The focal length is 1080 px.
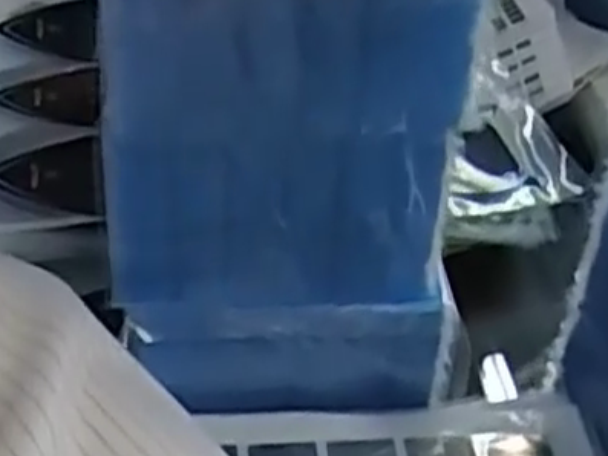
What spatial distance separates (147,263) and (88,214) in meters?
0.11

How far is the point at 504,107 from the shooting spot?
0.57 metres

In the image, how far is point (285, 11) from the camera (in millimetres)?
309

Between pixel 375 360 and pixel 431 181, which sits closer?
pixel 431 181

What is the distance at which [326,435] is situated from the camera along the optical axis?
0.40 meters

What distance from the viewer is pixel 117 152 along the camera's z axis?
349 mm

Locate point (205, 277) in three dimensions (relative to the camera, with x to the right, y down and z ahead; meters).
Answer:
(-0.035, 0.018, 0.385)

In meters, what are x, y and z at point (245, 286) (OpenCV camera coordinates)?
(-0.021, 0.021, 0.388)

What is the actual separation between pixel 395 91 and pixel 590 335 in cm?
13.8

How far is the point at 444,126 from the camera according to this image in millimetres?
350

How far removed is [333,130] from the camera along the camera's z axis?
1.162ft

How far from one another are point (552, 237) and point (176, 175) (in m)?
0.22

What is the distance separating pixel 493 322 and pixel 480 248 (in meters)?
0.06

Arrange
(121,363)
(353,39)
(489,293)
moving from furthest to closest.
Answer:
(489,293) > (353,39) > (121,363)

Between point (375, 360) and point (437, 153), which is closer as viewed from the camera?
point (437, 153)

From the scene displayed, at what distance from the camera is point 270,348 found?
0.40 metres

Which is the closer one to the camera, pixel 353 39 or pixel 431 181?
pixel 353 39

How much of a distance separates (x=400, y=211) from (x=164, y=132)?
88 millimetres

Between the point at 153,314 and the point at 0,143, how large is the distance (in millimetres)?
183

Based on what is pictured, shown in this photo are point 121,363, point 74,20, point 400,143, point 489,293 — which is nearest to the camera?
point 121,363

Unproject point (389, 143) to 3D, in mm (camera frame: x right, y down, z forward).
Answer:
(28, -28, 356)

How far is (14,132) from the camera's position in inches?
20.95

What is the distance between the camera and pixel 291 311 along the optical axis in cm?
39.3
